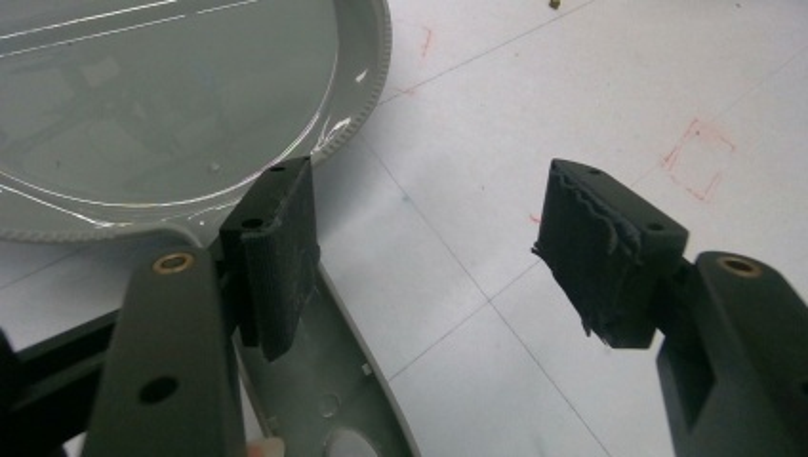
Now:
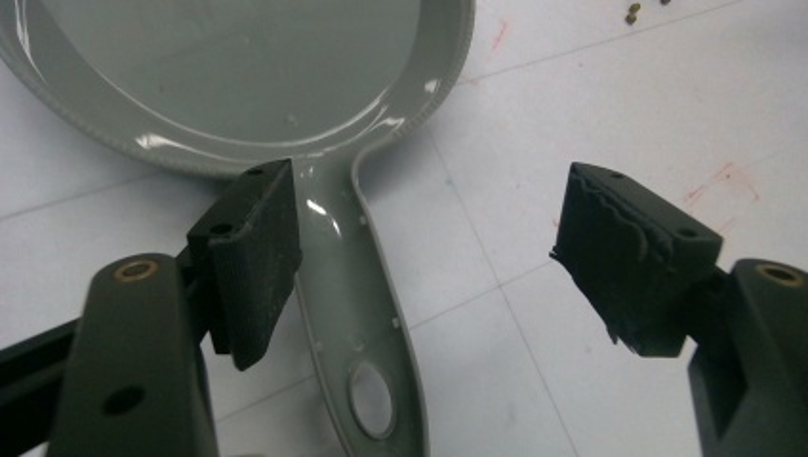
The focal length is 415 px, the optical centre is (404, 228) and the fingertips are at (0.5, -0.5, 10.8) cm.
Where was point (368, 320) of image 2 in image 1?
[336, 375]
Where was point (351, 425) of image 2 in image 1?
out of view
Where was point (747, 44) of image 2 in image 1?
[673, 7]
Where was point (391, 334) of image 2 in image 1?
[365, 385]
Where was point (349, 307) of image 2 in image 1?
[312, 364]
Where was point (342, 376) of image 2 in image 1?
[315, 453]
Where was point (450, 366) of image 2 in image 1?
[454, 408]
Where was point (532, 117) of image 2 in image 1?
[480, 114]
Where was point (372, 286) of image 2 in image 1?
[335, 332]
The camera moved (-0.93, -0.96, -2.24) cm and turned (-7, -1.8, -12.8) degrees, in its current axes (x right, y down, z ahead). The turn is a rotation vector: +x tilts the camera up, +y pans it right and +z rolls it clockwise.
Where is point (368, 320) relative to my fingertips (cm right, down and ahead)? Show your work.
In image 1: (336, 375)
Lens distortion: small
Corrected for the turn = (336, 375) rotated by (7, 1.8, 12.8) degrees = (327, 303)
Parallax in x = 327 − 368 = -41 px
Pixels from centre = 327 − 404 = -77 px
Depth = (focal length × move right − pixels from centre × move ahead) / parallax = (415 × (-0.93) − (-77) × (-2.24)) / (-41) = (-385.95 − 172.48) / (-41) = -558.43 / (-41) = 13.6 cm
Right of the camera = (x − centre x) × depth / focal length = (368 − 404) × 13.6 / 415 = -1.2 cm
Down from the camera = (y − centre y) × depth / focal length = (320 − 228) × 13.6 / 415 = 3.0 cm
From the fingertips = (right, down, depth) − fingertips = (-1.2, 3.0, 13.6) − (0.5, -0.5, 10.8) = (-1.7, 3.5, 2.8) cm
Is that point where the fingertips would close? no
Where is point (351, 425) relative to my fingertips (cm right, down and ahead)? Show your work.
In image 1: out of view, so can't triangulate
Estimated depth ≈ 12.9 cm
Right of the camera = (x − centre x) × depth / focal length = (351 − 404) × 12.9 / 415 = -1.6 cm
Down from the camera = (y − centre y) × depth / focal length = (425 − 228) × 12.9 / 415 = 6.1 cm
From the fingertips = (right, down, depth) − fingertips = (-1.6, 6.1, 12.9) − (0.5, -0.5, 10.8) = (-2.1, 6.6, 2.1) cm
Is that point where the fingertips would close? no
